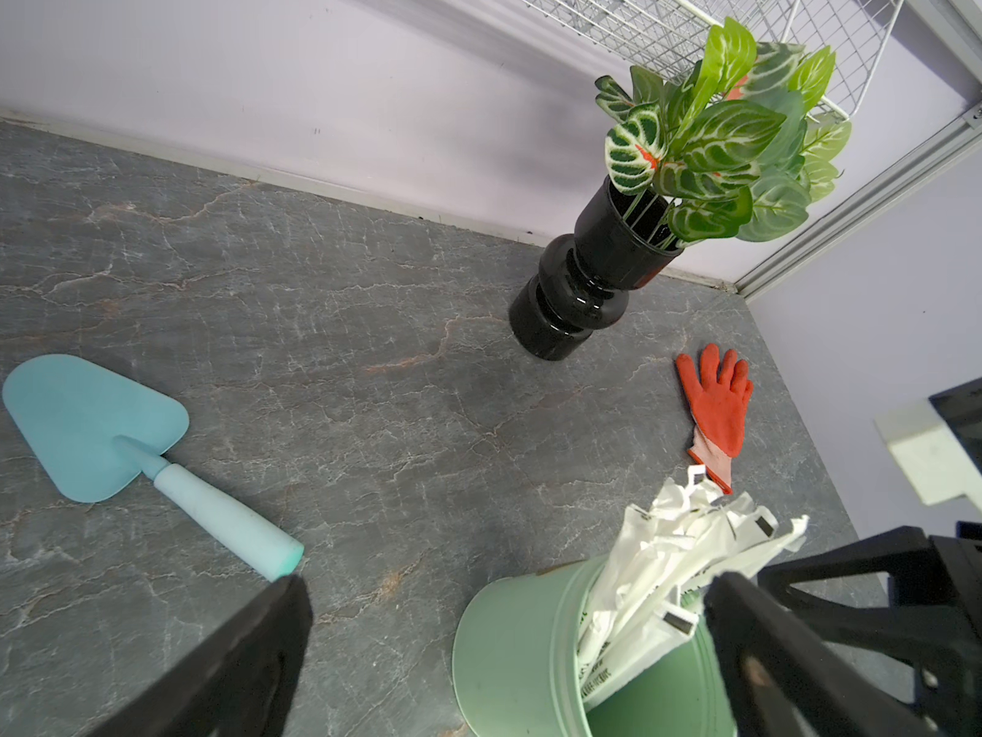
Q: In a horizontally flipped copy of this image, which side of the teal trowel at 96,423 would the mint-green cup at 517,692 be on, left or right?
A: left
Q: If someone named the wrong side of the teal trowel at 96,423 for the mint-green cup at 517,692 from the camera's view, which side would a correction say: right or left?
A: right
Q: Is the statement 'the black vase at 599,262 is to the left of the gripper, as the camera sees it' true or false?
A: false
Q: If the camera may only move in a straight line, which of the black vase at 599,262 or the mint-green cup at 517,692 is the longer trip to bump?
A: the black vase
